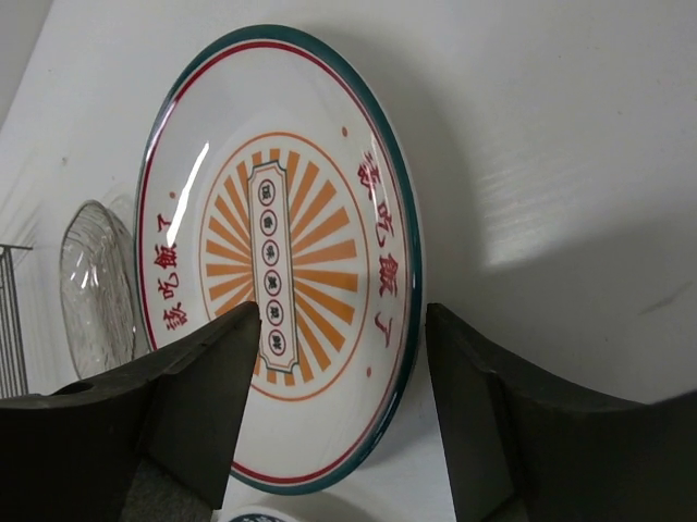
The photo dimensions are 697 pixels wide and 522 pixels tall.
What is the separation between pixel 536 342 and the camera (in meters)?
0.129

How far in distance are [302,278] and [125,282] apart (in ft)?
0.645

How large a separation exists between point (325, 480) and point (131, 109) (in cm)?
28.0

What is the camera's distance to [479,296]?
13.9cm

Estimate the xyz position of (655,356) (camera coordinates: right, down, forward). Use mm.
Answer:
(77, 25, 109)

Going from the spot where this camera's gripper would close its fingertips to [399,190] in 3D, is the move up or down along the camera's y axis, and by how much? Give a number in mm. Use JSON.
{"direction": "up", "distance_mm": 40}

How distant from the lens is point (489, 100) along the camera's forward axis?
0.134 metres

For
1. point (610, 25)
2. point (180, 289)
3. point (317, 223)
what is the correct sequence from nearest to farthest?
point (610, 25)
point (317, 223)
point (180, 289)

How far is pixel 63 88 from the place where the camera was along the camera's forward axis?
0.391m

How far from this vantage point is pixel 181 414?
0.084 metres

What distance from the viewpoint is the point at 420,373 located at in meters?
0.156

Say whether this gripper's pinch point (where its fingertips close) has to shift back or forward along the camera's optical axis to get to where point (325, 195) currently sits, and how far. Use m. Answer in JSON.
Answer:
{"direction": "forward", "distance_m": 0.029}

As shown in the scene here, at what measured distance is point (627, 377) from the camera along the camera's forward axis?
0.114 m

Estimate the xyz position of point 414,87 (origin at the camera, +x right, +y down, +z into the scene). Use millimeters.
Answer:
(20, -61, 151)

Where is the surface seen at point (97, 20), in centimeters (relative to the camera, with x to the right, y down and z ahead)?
(-20.5, -18.7, 33.3)

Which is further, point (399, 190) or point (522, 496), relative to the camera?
point (399, 190)

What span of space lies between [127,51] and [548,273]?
31.9 centimetres

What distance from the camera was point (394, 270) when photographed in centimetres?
14.4

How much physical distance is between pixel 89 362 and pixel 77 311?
52 millimetres

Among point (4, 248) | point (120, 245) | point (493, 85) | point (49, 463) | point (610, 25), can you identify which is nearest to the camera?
point (49, 463)

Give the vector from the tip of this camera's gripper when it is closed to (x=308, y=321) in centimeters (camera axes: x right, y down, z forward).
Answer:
(-1.6, 0.9, 4.0)

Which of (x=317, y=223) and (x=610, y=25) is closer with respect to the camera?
(x=610, y=25)

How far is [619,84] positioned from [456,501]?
4.49 inches

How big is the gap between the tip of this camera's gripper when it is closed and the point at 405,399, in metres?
0.043

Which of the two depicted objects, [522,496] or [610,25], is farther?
[610,25]

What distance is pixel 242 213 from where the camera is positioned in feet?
0.710

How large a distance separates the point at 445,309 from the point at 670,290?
0.059 meters
